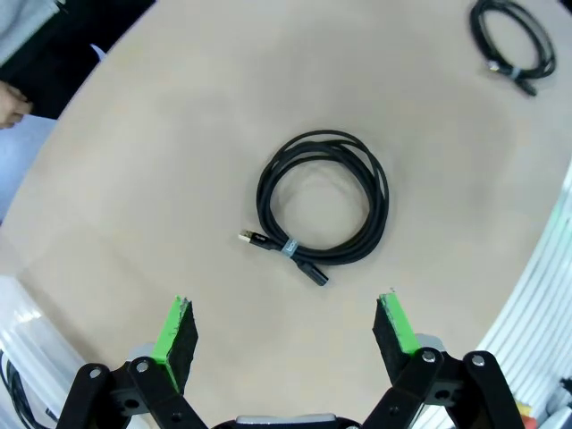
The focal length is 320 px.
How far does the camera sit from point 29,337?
260 mm

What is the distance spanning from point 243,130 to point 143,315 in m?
0.234

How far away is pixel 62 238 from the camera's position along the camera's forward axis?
336 millimetres

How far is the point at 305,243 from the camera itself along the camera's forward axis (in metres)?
0.332

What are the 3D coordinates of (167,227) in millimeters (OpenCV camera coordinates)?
(-126, 7, 334)

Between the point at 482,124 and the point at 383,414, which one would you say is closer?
the point at 383,414

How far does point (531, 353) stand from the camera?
335mm

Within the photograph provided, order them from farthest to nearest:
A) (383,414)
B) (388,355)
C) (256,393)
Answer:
1. (256,393)
2. (388,355)
3. (383,414)

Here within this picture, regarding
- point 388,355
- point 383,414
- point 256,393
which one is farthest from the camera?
point 256,393

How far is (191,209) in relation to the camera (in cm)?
33.5

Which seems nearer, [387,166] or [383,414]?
[383,414]

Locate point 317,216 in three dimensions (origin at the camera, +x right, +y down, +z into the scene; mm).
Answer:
(34, -4, 333)

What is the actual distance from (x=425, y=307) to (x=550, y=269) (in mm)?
213

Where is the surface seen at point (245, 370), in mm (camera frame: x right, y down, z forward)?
(-43, 163, 327)

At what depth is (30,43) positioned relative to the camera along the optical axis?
1.131 ft

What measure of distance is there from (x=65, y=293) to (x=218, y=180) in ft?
0.797

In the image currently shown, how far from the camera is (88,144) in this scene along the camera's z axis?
34.0 cm

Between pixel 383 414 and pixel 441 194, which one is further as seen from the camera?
pixel 441 194

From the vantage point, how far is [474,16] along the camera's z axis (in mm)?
330

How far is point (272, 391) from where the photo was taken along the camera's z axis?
0.326m

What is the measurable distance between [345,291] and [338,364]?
8.2 centimetres

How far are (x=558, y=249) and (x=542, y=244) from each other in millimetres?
46

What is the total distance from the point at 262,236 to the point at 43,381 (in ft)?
0.900
